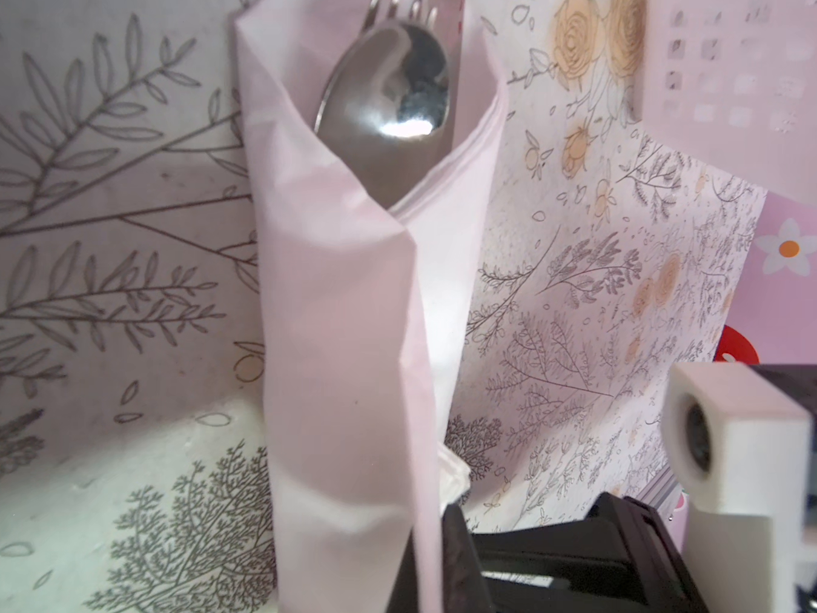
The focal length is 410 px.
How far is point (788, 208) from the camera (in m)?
0.467
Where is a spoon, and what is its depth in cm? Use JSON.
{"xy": [381, 119], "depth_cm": 9.6}
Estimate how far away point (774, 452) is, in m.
0.099
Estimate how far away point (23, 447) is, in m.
0.077
